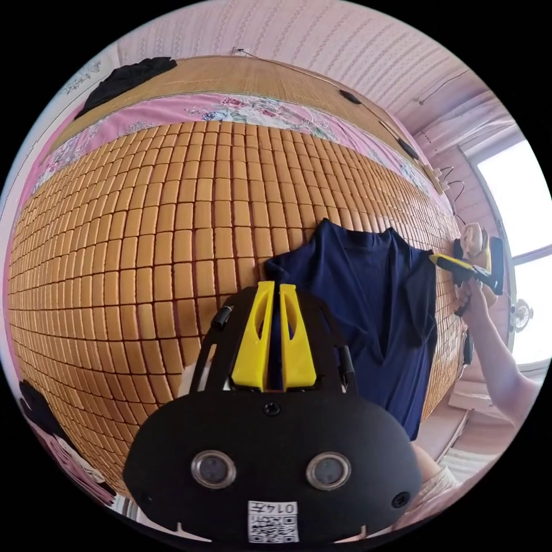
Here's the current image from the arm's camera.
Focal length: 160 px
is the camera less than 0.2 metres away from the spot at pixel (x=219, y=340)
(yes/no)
Yes
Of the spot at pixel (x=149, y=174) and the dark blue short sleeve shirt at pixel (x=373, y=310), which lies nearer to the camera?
The spot at pixel (x=149, y=174)
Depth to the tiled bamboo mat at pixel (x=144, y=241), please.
~13.4 centimetres
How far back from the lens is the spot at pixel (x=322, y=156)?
~23.6 centimetres
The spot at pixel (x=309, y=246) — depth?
~19.2 centimetres
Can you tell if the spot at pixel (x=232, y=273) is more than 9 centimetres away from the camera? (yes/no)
Yes
